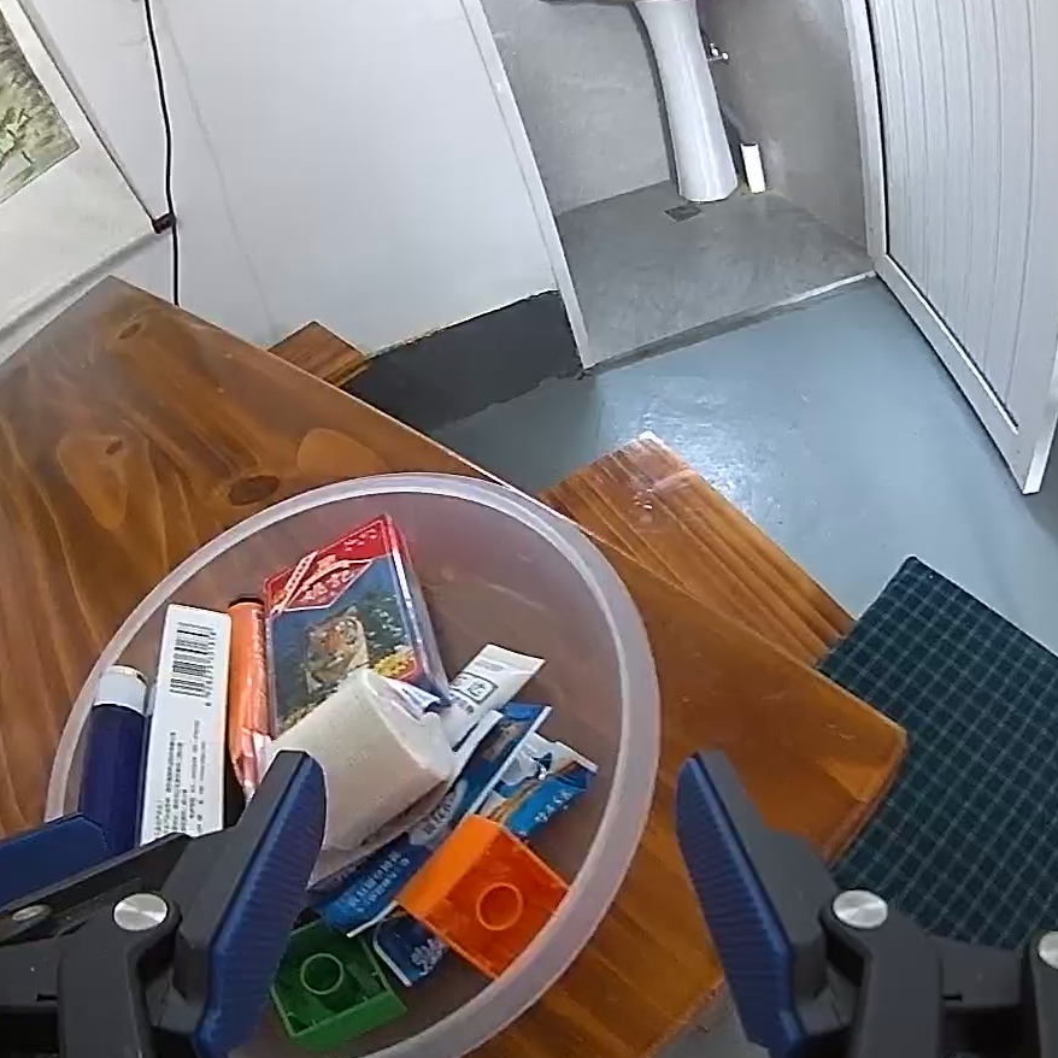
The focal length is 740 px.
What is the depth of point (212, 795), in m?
0.198
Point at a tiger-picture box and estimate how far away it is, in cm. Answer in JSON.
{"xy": [351, 628], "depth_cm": 24.2}
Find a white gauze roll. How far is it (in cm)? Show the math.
Location: (369, 760)
Endpoints: (309, 713), (402, 827)
Apparent span = sqrt((402 - 309)^2 + (827 - 713)^2) = 147 px
Real span ≈ 4.0 cm
Distance from the camera = focal length * real span / apparent span = 740 * 4.0 / 147 = 20.1 cm
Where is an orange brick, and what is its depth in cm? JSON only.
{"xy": [489, 899], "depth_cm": 17.0}
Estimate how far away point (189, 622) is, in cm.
23.5
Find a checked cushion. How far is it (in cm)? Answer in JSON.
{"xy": [1056, 803], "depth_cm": 37.1}
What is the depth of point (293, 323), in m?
1.327
